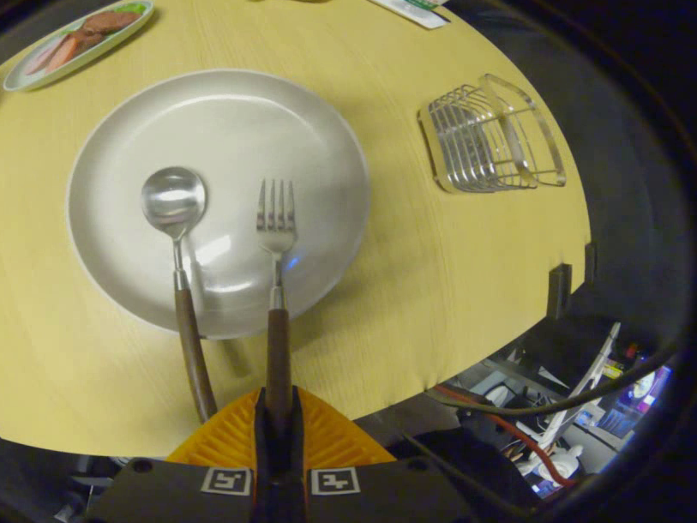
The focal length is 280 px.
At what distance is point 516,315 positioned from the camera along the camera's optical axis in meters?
0.288

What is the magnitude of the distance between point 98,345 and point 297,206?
0.684ft

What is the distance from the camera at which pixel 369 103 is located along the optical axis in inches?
8.78

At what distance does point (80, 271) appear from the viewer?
144 mm

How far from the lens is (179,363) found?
0.177m

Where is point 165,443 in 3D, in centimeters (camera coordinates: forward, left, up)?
(17.2, 16.6, -20.3)

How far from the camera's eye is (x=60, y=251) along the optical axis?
135 millimetres

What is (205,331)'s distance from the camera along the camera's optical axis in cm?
15.6

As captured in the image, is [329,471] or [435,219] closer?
[329,471]

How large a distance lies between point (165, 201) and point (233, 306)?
0.097 meters

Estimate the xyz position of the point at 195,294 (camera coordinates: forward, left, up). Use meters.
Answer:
(0.172, 0.105, -0.025)

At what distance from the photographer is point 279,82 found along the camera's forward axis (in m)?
0.162

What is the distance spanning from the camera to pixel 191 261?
17.1cm

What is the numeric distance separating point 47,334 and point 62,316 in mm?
34

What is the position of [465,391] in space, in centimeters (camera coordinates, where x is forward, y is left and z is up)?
(84.3, -44.5, -50.1)

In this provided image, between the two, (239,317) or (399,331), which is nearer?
(239,317)

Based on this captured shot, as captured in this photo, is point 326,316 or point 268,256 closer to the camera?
point 268,256

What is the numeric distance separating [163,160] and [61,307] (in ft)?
0.542

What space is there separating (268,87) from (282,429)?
0.792 feet

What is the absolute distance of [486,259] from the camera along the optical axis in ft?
0.869

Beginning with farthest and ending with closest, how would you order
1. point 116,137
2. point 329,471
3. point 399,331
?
1. point 399,331
2. point 116,137
3. point 329,471

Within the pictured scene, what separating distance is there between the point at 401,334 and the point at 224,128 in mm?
239

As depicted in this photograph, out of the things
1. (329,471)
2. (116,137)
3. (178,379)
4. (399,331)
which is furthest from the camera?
(399,331)
